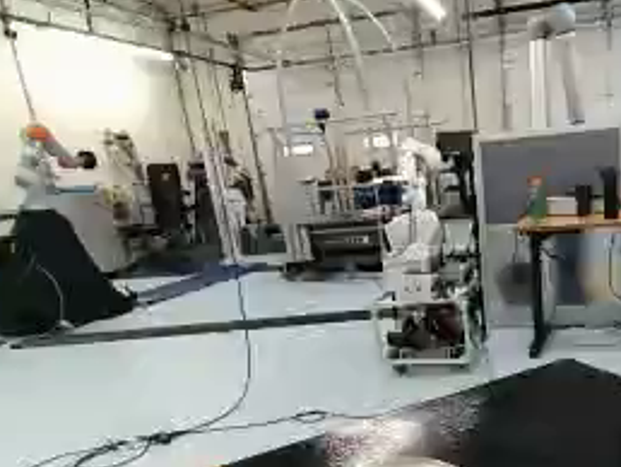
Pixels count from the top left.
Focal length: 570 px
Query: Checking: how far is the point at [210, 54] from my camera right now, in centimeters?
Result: 904.4 cm
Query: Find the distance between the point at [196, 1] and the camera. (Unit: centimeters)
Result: 913.1 cm
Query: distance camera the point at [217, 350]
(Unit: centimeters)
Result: 404.4 cm
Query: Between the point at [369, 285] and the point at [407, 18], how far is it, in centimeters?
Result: 430.4 cm
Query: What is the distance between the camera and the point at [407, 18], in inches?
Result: 325.9 in
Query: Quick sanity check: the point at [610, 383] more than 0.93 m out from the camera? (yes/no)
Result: no
